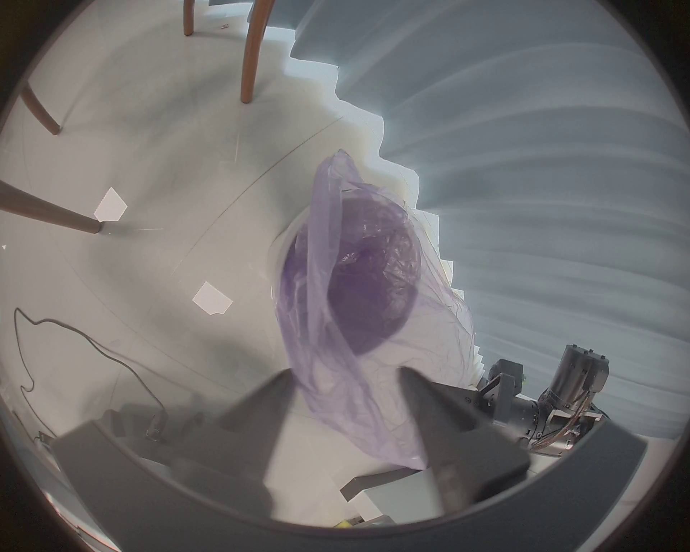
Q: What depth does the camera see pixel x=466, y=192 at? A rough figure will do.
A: 42 cm
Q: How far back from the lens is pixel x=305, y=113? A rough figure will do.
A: 37 cm
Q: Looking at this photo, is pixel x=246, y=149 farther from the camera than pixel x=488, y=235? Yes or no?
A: No
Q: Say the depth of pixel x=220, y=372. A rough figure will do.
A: 36 cm
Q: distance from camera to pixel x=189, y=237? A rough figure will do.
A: 30 cm
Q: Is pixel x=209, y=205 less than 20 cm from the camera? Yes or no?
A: No
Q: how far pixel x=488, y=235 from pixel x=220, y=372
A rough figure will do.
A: 84 cm
